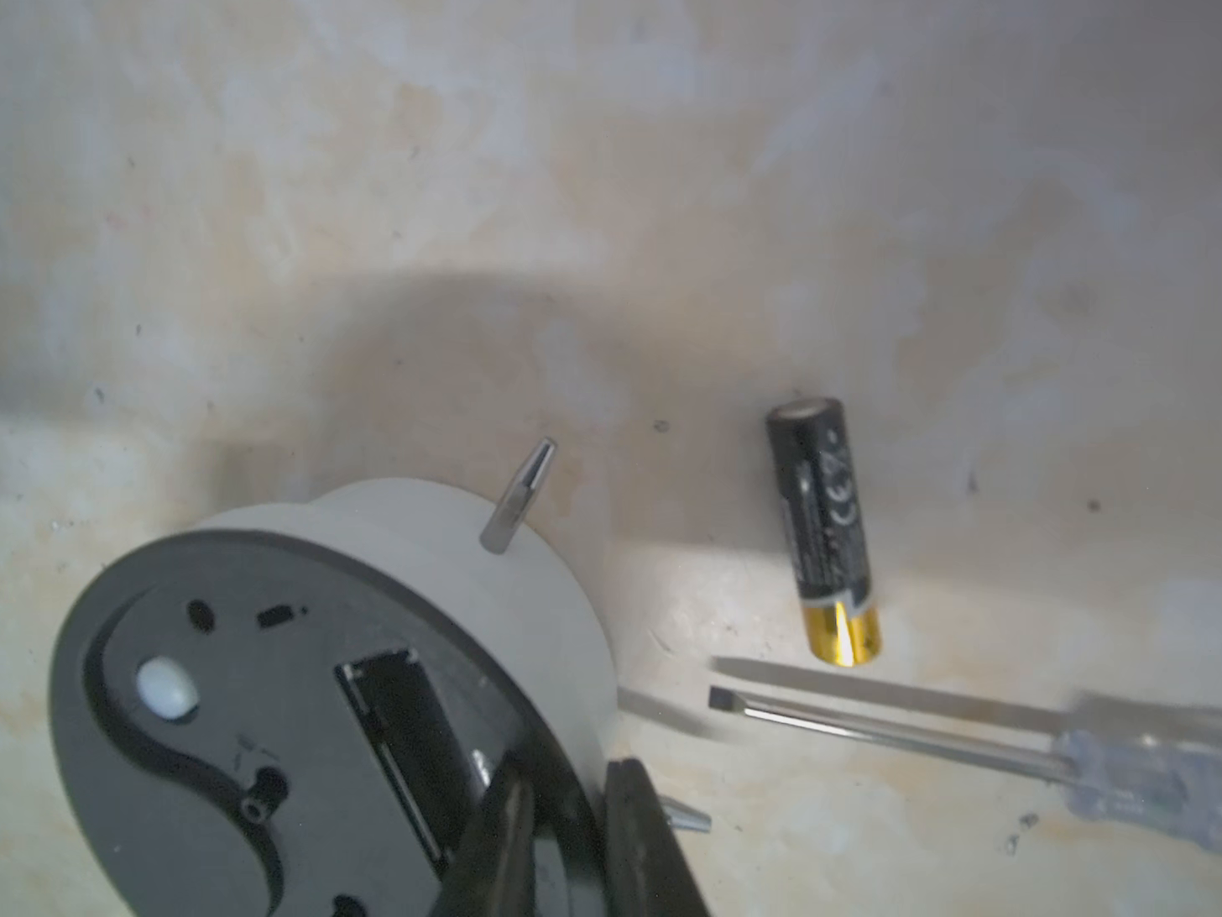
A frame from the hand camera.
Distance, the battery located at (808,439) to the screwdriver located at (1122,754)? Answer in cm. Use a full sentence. The distance of the battery located at (808,439) from the screwdriver located at (1122,754) is about 8.9 centimeters.
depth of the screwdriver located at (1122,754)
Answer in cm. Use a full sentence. Seen from the camera, the screwdriver located at (1122,754) lies at a depth of 11.3 centimeters.
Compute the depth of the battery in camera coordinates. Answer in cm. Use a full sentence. The camera sees the battery at a depth of 10.4 centimeters.
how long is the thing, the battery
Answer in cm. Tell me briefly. Physically, the battery is about 5.0 centimeters in length.
